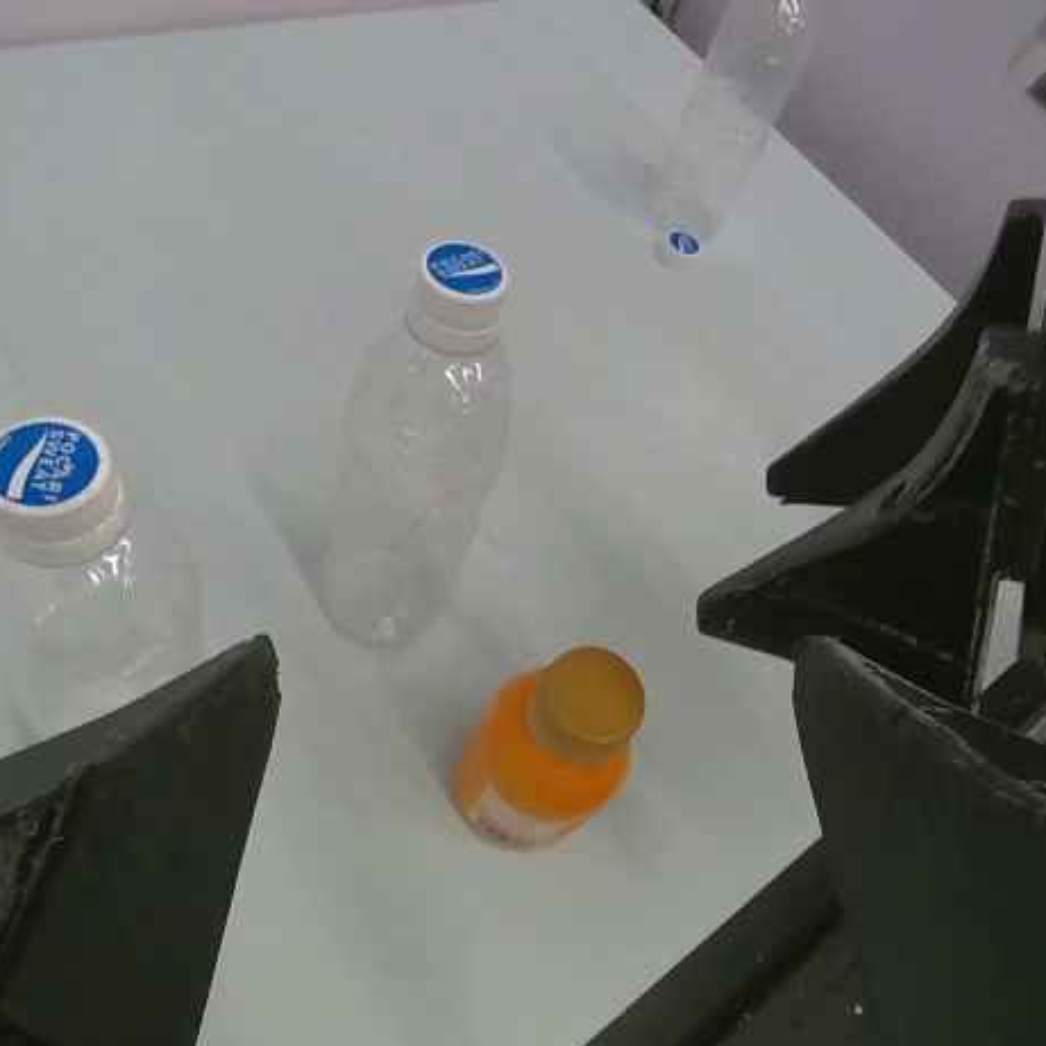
Which side of the cap seen at (48,477), right or left from the camera's view, is nearer to the bottle seen at (547,758) for a hand to reach in? -> right
Which of the bottle seen at (547,758) or the cap seen at (48,477) sits with a smaller gap to the image's lower border? -> the bottle
Which fits the blank to make this true, farther from or closer to: 'the cap seen at (48,477) is ___ the camera than the bottle seen at (547,758)'? -> closer to
After turning the printed photo 180 degrees, which side of the bottle seen at (547,758) is the cap seen at (48,477) on, right or left? -> right
With focus locked on the bottle seen at (547,758), does the cap seen at (48,477) sit in front of the focus or behind the focus? -> in front of the focus
Which of the cap seen at (48,477) or the bottle seen at (547,758) would need the larger backdrop to be photographed in full? -> the bottle
